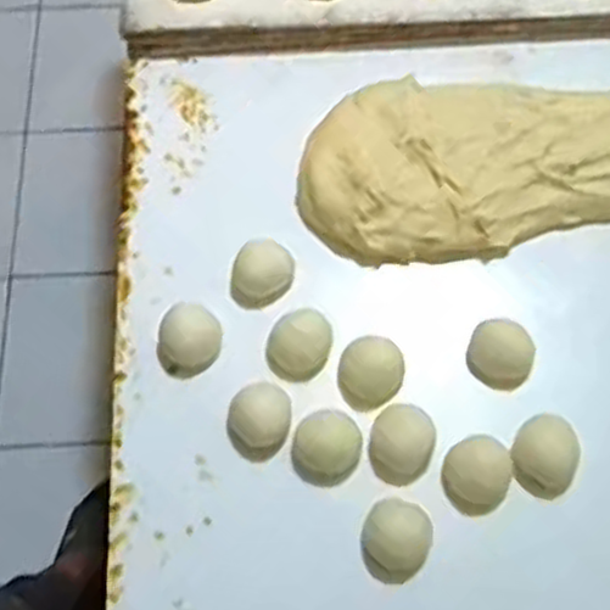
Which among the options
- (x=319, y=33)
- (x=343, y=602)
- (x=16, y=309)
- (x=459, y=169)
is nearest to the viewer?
(x=343, y=602)

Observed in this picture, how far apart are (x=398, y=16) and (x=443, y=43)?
0.052m

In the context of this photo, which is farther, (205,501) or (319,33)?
(319,33)

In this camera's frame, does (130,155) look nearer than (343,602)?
No

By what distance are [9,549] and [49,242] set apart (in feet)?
1.752

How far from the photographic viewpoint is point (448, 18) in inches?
32.85

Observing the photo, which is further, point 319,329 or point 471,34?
point 471,34

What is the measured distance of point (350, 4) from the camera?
2.710 feet

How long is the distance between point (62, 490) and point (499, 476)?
989 mm

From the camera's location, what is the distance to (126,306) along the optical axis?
2.472ft

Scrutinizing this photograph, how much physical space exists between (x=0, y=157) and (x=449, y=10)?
116.3 centimetres

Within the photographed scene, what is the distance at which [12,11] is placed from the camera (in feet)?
6.206

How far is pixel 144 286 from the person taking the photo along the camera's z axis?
0.757 m

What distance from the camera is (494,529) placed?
669mm

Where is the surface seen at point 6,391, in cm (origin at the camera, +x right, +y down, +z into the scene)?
(-49.8, 14.3, 156.8)

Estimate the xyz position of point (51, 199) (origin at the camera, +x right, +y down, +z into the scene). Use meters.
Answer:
(-0.469, -0.197, 1.715)

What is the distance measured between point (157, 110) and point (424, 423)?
1.203 ft

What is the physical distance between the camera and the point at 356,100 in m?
0.785

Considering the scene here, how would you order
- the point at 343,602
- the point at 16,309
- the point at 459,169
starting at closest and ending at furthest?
1. the point at 343,602
2. the point at 459,169
3. the point at 16,309

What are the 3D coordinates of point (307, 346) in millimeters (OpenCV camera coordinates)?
(2, 31, 712)

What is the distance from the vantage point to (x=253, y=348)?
0.740 metres

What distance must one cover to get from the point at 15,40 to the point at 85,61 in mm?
164

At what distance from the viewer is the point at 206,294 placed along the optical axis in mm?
760
